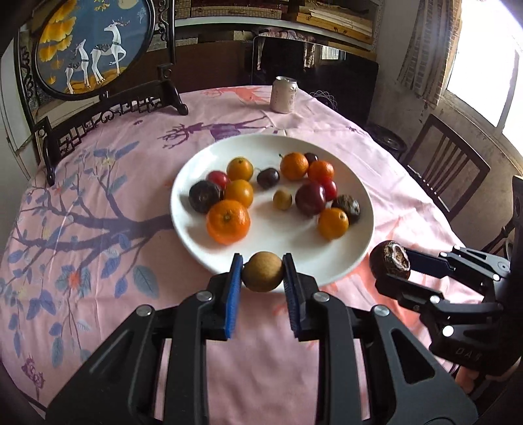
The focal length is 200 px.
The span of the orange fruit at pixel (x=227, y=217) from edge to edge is 4.4 cm.
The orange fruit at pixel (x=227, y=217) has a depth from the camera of 19.1 cm.
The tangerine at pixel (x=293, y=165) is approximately 4.0 cm in width.
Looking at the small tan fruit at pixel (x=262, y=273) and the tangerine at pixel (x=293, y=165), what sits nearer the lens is the small tan fruit.
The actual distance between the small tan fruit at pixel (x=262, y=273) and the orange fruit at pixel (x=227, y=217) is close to 9.5 cm.
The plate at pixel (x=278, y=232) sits 23.0 cm from the camera.
